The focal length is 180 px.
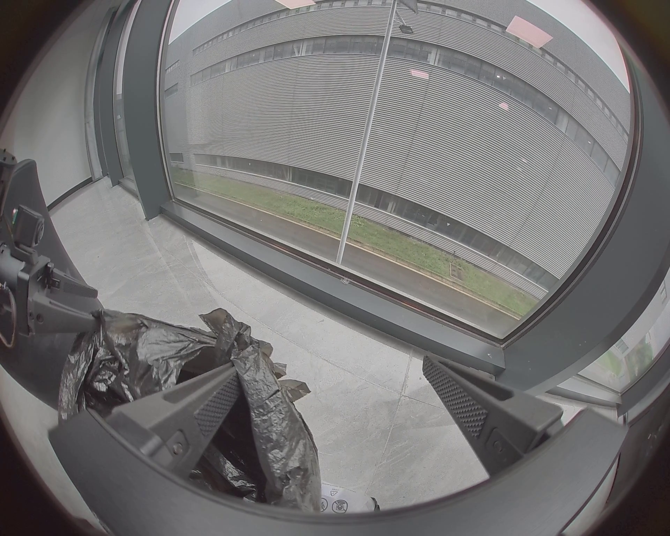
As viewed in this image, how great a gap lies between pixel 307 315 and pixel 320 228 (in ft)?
0.710

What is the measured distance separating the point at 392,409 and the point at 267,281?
0.423 m

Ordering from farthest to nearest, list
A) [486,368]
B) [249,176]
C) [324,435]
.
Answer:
1. [249,176]
2. [486,368]
3. [324,435]

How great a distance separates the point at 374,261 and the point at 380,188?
0.174 m

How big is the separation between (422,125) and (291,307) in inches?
18.23

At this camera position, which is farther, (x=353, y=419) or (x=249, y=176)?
(x=249, y=176)

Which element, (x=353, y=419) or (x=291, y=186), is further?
(x=291, y=186)

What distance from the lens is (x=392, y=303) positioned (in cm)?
42.6

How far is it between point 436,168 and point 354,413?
0.465m

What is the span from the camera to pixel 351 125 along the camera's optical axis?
28.4 centimetres

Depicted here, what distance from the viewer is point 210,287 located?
428 millimetres

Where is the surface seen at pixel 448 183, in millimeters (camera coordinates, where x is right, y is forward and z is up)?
(206, 274, 155)

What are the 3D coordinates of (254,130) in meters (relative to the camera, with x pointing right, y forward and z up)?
(-0.198, 0.361, 0.345)

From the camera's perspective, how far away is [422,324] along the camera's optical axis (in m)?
0.391

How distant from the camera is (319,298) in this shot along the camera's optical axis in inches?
17.40

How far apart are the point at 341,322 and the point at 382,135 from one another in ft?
1.310

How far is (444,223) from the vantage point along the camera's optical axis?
32.4cm

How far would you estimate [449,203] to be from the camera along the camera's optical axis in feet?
0.963

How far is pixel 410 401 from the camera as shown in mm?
302

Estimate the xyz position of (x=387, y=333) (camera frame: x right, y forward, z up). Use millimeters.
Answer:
(128, 413, -155)

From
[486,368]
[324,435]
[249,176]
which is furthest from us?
[249,176]

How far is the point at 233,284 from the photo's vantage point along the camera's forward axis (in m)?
0.449

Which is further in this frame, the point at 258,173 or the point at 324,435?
the point at 258,173
